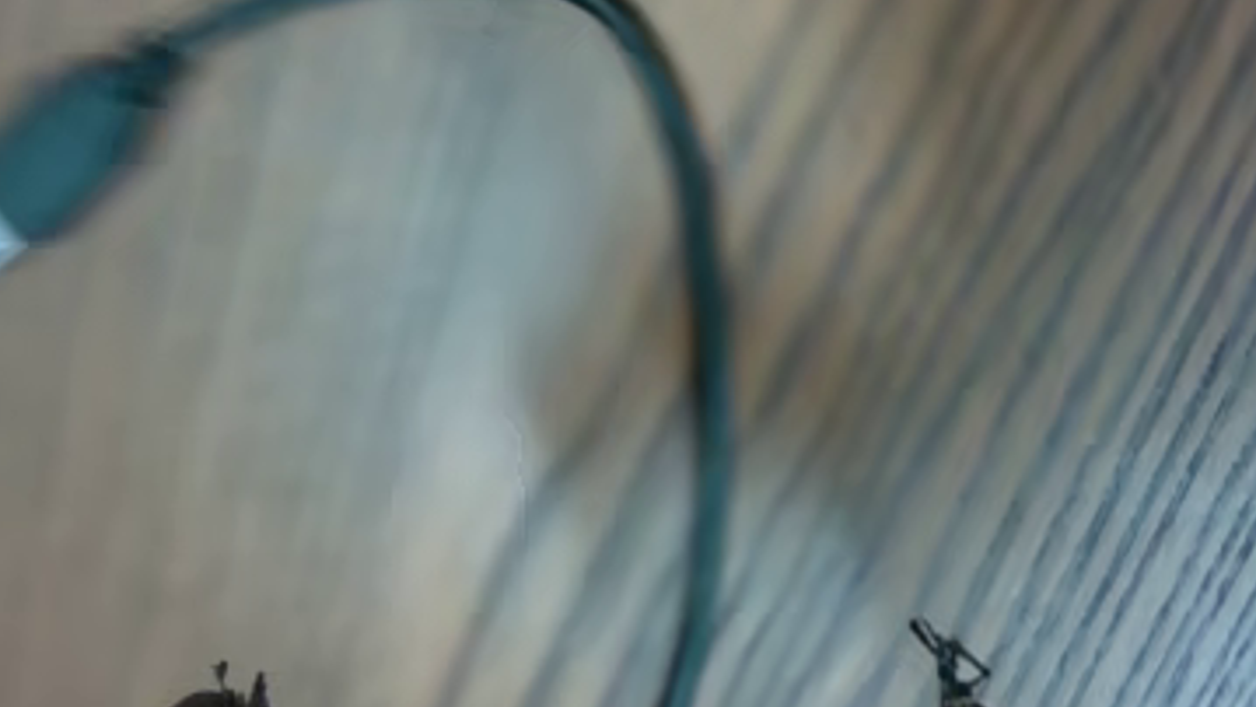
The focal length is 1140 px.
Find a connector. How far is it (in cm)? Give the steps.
Location: (29, 176)
Edge pixels: (4, 120), (86, 211)
Apparent size = sqrt((86 - 4)^2 + (211 - 120)^2) = 122 px
Actual size ≈ 1.8 cm
Distance from the camera = focal length * actual size / apparent size = 1140 * 1.8 / 122 = 16.8 cm
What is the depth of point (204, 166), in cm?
16.2
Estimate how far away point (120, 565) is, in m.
0.18
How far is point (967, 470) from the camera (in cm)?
15.5
